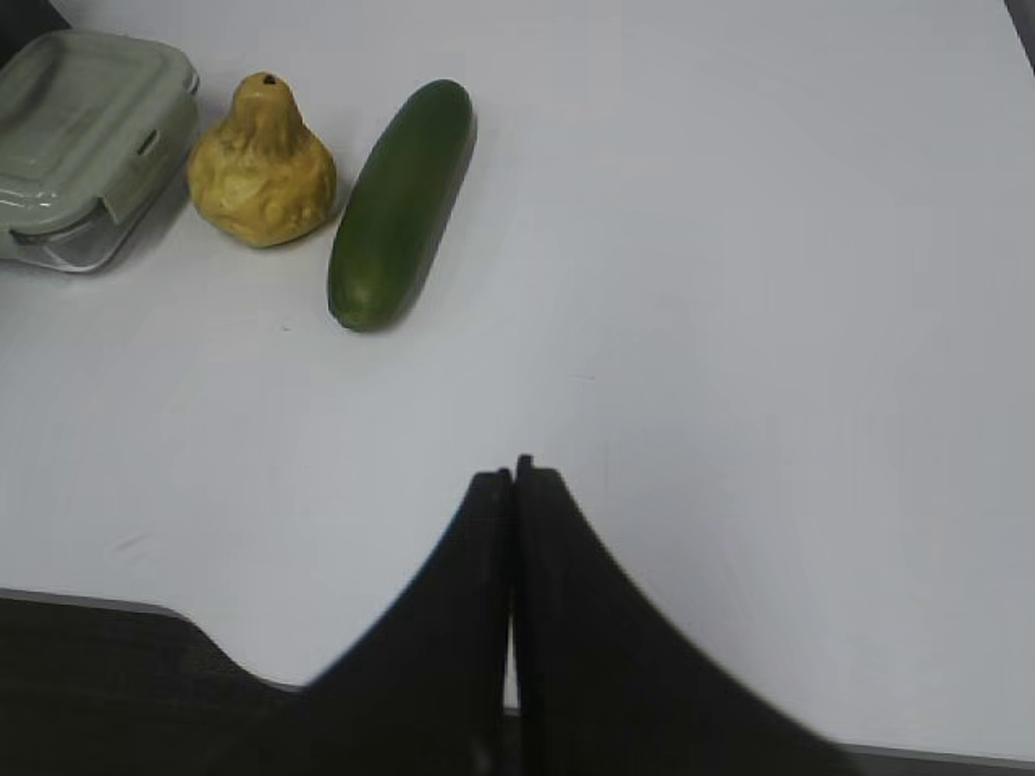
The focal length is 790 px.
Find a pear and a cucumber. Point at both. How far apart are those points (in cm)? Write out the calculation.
Pear: pixel (262, 162), depth ≈ 39.8 cm
Cucumber: pixel (403, 201), depth ≈ 41.1 cm
Difference across the image ≈ 7.0 cm
Depth difference = 41.1 - 39.8 = 1.3 cm
Total distance = √(difference across the image² + depth difference²) = √(7.0² + 1.3²) = 7.1 cm
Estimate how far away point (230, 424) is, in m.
0.382
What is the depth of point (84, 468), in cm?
36.9
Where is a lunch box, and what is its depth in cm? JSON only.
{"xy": [84, 136], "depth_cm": 40.2}
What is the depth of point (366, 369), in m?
0.399
